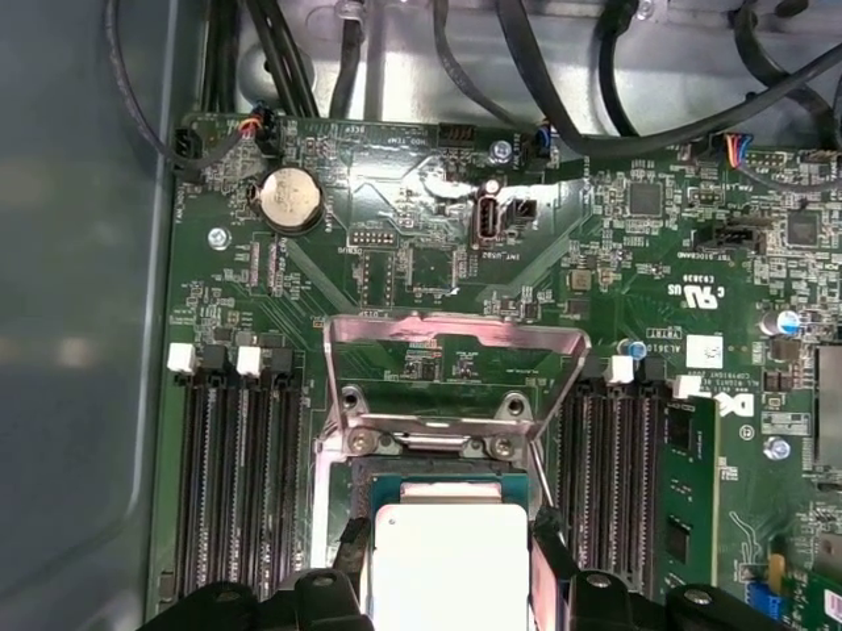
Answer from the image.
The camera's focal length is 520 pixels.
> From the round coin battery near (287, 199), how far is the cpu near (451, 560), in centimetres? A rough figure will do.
12cm
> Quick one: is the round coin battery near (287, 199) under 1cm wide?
nope
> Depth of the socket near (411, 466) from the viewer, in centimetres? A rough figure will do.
16cm
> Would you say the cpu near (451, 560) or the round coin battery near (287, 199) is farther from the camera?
the round coin battery
